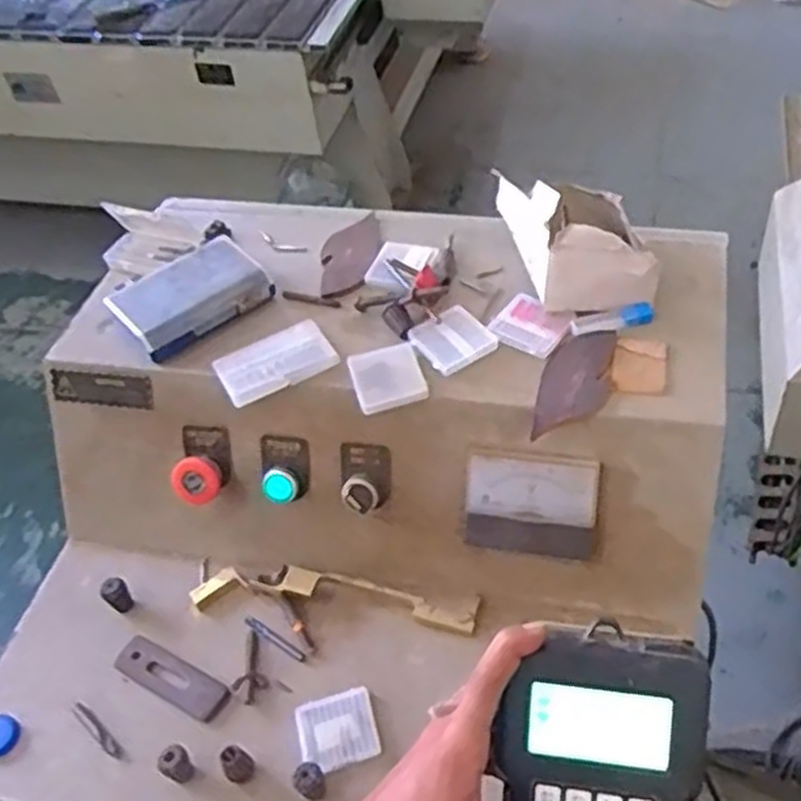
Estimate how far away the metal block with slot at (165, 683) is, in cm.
66.3
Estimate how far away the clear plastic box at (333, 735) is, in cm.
62.3
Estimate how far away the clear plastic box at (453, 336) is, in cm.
67.6
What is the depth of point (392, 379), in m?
0.651
